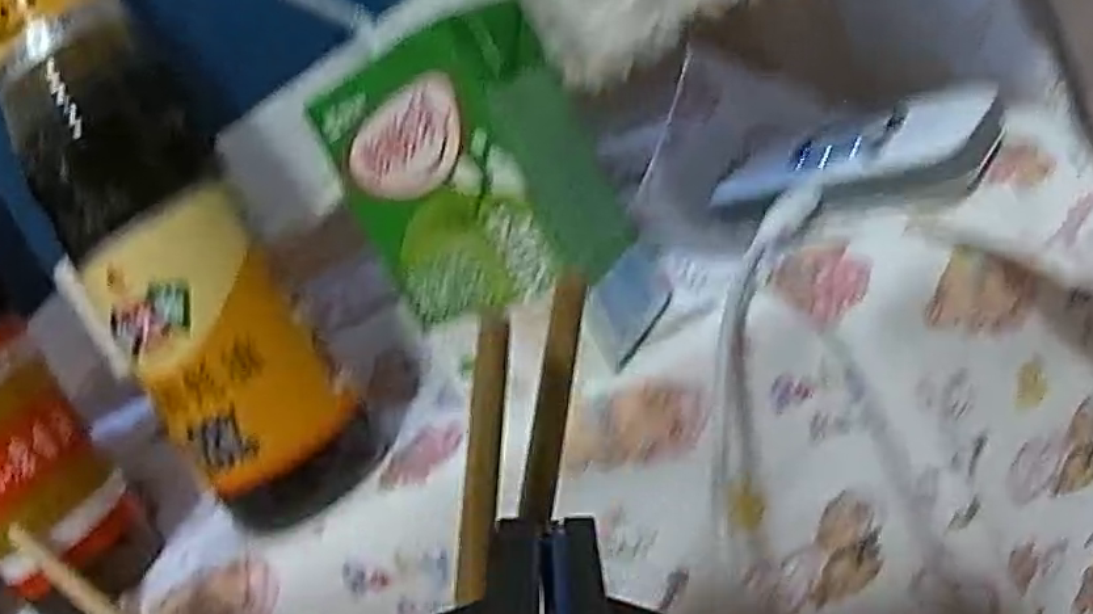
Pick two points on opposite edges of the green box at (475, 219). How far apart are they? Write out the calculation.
Actual size ≈ 7.1 cm
Endpoints: (387, 266), (595, 156)
Apparent size = sqrt((595 - 387)^2 + (266 - 156)^2) = 235 px
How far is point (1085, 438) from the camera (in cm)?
24.6
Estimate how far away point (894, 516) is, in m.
0.234
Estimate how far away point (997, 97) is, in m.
0.219
